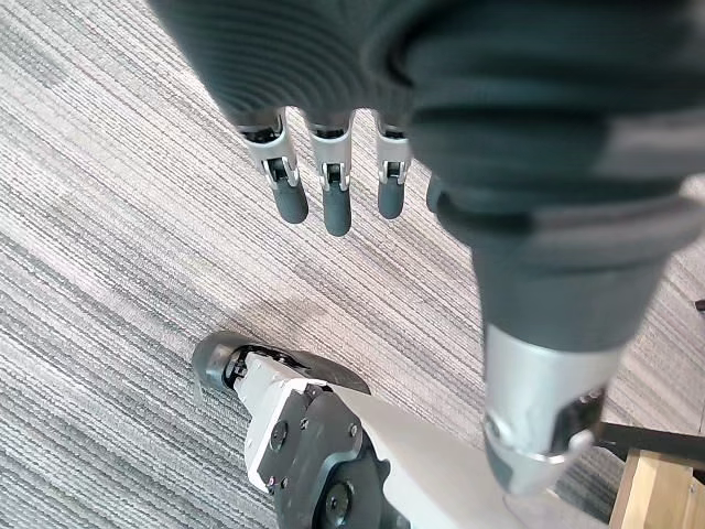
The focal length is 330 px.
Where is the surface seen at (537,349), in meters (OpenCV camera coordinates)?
(0.033, 0.014, 0.063)

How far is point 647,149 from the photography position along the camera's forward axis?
0.044m

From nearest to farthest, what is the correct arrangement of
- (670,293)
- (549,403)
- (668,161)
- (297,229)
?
(668,161)
(549,403)
(297,229)
(670,293)

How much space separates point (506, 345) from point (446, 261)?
414 millimetres

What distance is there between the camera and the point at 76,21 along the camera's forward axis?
375 mm

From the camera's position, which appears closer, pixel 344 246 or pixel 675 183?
pixel 675 183

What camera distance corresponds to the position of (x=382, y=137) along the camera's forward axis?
5.19 inches

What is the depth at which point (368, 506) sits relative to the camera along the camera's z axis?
95mm

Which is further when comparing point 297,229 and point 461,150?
point 297,229

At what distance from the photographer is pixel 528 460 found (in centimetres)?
7.1

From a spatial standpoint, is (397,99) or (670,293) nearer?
(397,99)

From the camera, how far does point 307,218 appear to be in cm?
42.6

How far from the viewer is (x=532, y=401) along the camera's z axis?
0.218ft

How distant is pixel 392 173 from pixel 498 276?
108 mm

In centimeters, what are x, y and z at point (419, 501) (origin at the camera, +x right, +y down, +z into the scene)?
(1.4, 5.6, 8.2)

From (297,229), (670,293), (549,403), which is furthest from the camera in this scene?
(670,293)

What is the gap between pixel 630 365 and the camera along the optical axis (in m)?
0.510

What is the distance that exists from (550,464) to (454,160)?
66 mm

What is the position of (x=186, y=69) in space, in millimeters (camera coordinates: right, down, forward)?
(-215, -251, 409)

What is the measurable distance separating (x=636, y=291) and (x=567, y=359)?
1.6cm

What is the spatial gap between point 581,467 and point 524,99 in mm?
548

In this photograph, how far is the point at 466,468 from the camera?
0.314 ft
